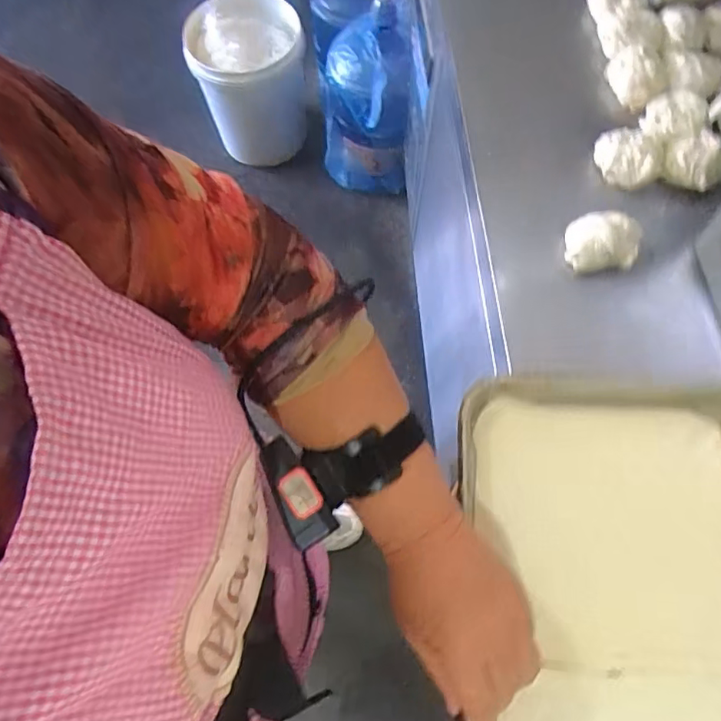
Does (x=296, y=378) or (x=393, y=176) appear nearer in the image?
(x=296, y=378)

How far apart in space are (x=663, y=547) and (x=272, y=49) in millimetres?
1386

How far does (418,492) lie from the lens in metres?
0.348

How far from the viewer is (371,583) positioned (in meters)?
1.199

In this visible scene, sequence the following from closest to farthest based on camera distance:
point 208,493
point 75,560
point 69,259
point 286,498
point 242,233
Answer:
point 75,560, point 69,259, point 208,493, point 242,233, point 286,498

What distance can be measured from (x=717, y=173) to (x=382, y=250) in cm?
117.0

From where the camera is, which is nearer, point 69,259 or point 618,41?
point 69,259

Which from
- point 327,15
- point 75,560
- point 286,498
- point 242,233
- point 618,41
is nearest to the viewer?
point 75,560

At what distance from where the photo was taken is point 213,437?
0.259 meters

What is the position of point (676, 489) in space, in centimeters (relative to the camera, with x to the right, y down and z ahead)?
(23.6, 9.6, 41.9)

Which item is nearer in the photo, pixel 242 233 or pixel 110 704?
pixel 110 704

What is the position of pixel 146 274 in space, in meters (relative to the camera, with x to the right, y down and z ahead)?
(-0.103, -0.041, 0.261)

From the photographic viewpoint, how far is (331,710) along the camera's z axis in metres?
1.168

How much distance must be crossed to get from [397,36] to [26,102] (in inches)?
49.70

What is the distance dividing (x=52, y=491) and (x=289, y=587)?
243 mm

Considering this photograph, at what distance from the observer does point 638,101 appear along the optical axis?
701 mm

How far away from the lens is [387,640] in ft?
3.843

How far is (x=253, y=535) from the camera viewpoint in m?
0.305

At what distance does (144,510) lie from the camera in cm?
21.4

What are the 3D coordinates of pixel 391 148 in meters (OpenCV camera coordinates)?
(0.082, -0.553, 1.419)

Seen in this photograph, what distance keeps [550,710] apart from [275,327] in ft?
1.022

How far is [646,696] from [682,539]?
108 millimetres

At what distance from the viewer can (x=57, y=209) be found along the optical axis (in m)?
0.217
